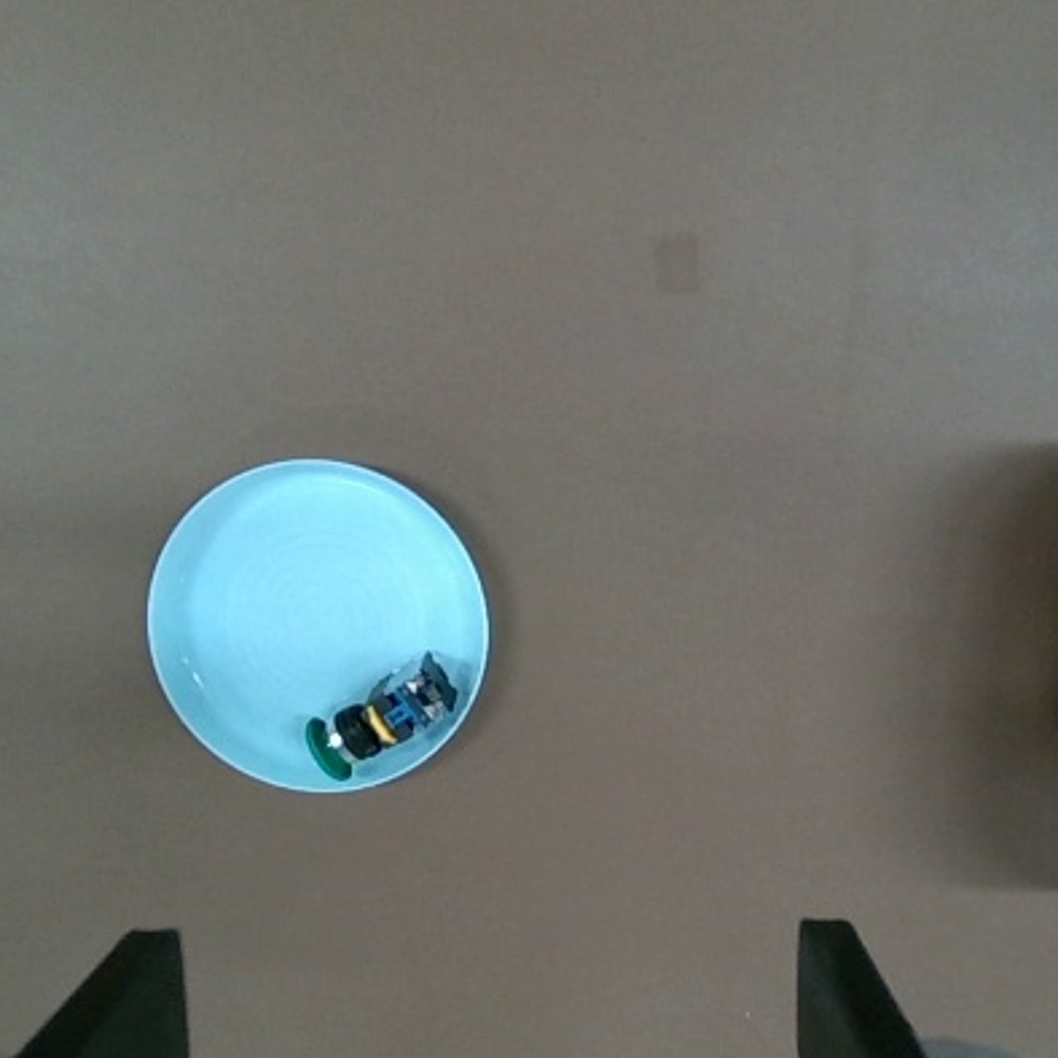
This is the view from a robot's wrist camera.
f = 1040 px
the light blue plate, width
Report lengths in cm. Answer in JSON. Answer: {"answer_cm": 18.6}
